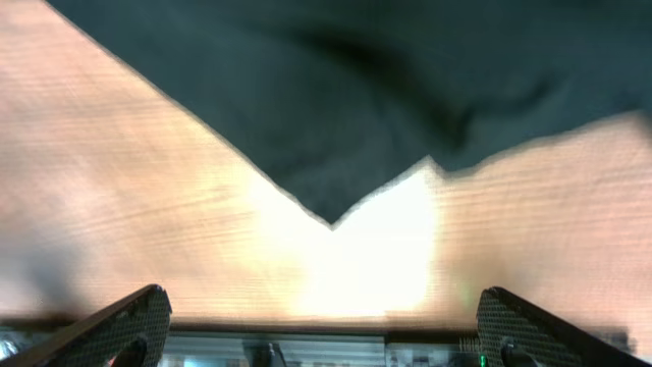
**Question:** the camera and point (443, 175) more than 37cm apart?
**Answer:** no

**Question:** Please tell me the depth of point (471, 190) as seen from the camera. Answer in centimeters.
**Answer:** Depth: 26.6cm.

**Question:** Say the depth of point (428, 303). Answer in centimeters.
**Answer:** 34.5cm.

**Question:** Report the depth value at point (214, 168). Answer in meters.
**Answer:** It's roughly 0.285m from the lens.

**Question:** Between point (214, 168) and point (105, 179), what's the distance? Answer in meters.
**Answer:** Roughly 0.113m.

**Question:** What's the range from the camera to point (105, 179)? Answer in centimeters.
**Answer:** 30.8cm or so.

